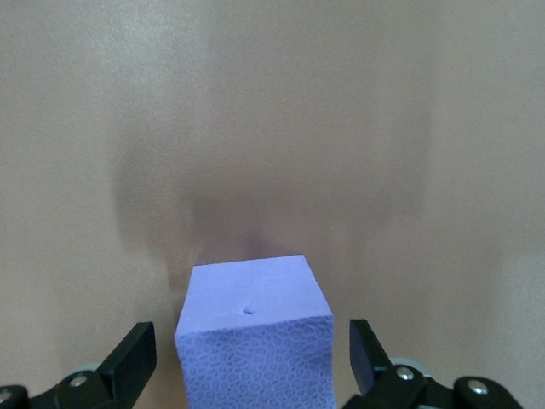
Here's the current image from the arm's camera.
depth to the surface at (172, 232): 167 millimetres
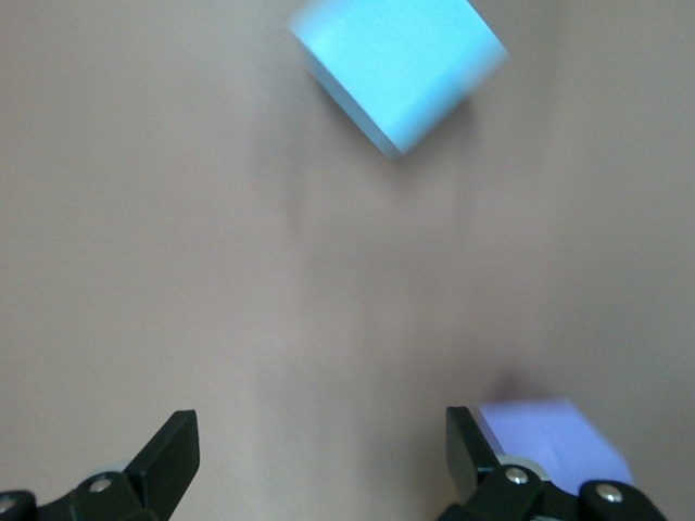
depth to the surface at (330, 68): 172 millimetres
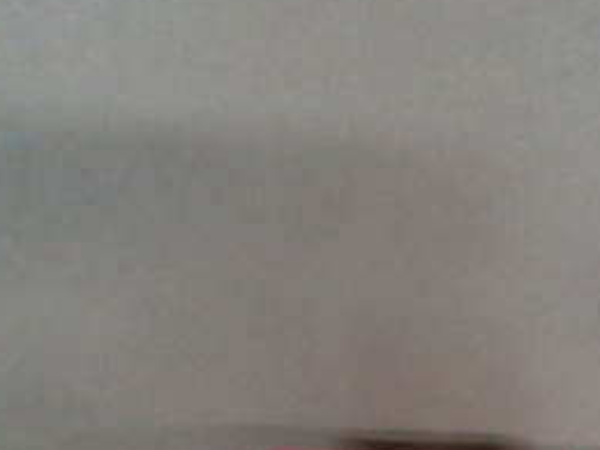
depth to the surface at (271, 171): 192 millimetres
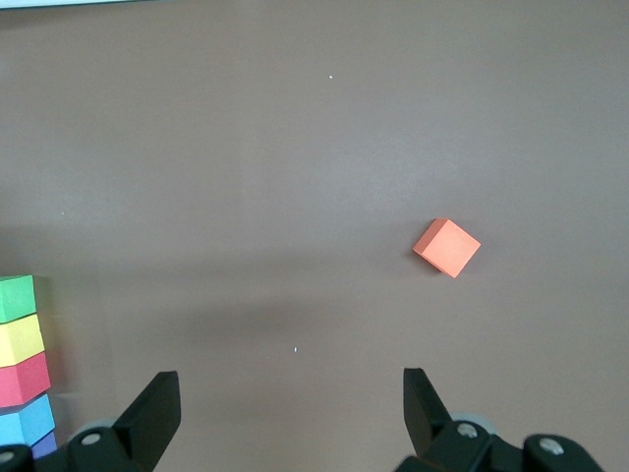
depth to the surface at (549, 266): 588 millimetres
